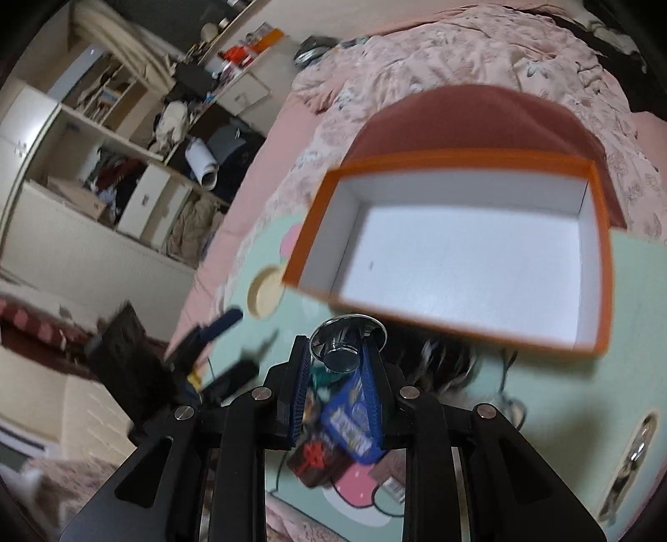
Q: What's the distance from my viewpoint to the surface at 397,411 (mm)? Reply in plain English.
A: The surface at 397,411 lies at roughly 72 mm from the camera.
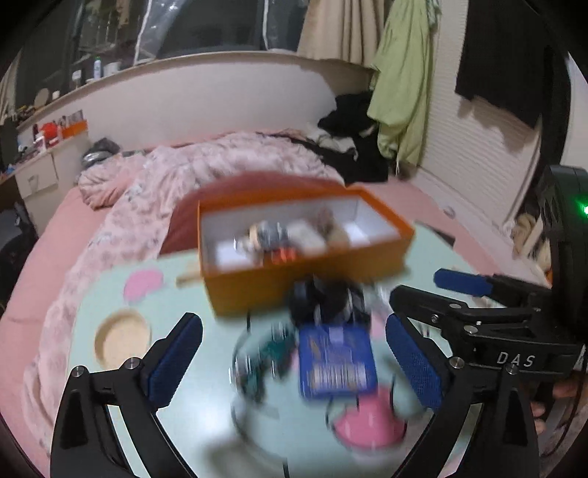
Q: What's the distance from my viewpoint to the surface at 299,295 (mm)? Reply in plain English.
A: The surface at 299,295 lies at roughly 188 mm from the camera.
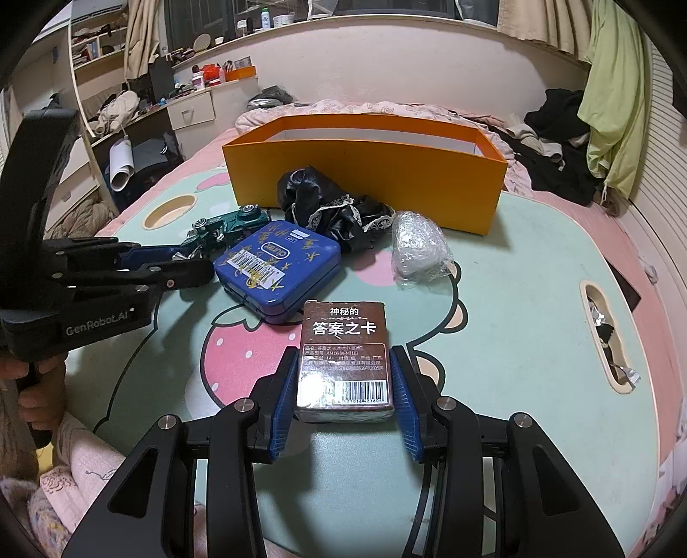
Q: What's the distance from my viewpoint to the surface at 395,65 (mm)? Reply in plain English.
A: The surface at 395,65 lies at roughly 899 mm from the camera.
